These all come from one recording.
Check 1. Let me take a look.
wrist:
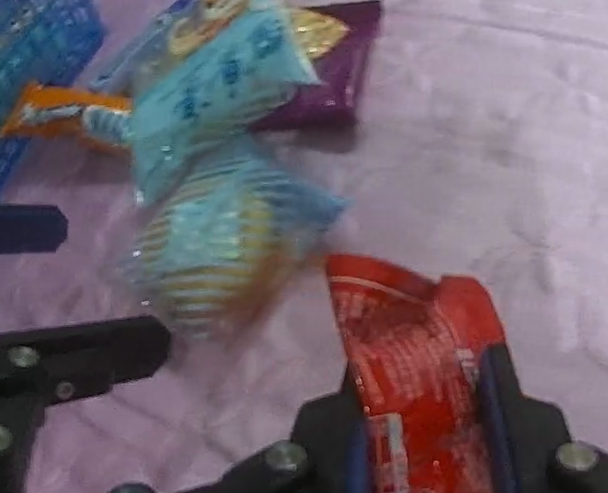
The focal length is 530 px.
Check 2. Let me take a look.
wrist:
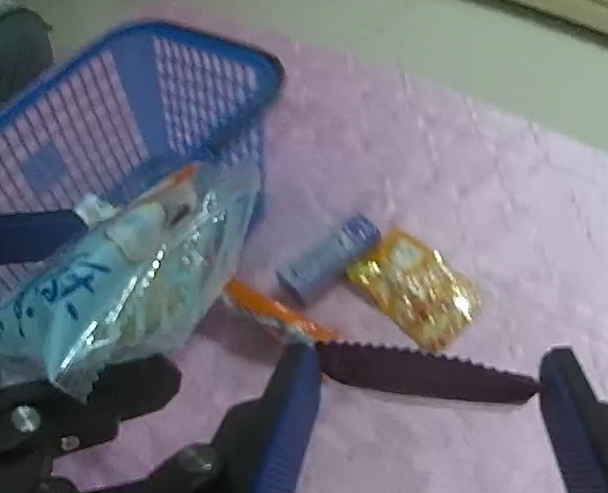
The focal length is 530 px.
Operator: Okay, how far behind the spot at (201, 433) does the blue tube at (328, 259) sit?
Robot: Around 5.4 cm, I think.
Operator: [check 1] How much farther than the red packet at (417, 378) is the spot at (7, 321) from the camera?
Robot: 11.0 cm, approximately.
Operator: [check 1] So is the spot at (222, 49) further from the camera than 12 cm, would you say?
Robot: Yes.
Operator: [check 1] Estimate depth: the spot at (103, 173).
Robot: 23.6 cm from the camera.
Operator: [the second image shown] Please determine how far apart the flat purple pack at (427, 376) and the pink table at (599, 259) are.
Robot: About 31.4 cm apart.
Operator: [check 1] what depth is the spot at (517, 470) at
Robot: The depth is 7.3 cm.
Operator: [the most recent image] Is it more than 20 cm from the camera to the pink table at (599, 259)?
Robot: Yes.
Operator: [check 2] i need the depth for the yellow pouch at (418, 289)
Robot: Depth: 35.9 cm.
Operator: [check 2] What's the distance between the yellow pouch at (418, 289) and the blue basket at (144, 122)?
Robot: It comes to 27.2 cm.
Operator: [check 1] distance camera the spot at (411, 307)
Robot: Its depth is about 11.6 cm.
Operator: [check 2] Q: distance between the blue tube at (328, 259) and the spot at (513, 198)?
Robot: Roughly 16.6 cm.
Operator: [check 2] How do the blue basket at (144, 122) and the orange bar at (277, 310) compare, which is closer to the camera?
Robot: It's the orange bar.
